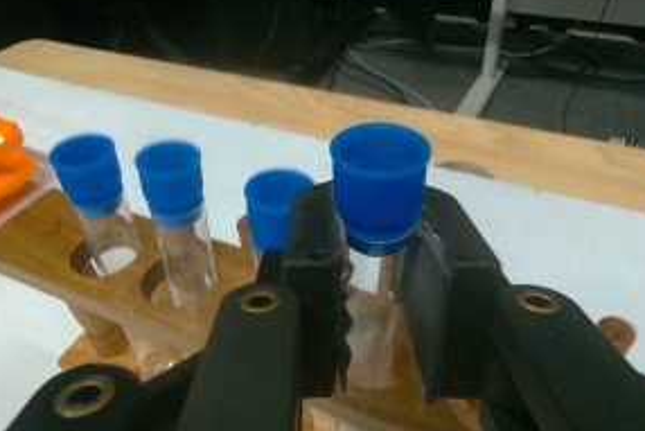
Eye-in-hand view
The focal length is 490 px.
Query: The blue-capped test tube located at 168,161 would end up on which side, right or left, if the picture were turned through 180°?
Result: Right.
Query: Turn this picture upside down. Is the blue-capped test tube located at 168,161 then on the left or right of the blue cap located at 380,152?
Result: Right.
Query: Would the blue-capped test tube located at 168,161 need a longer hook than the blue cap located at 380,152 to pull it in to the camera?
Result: Yes.
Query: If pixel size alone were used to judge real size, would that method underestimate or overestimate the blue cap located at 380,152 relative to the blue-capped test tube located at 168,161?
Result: Overestimate.
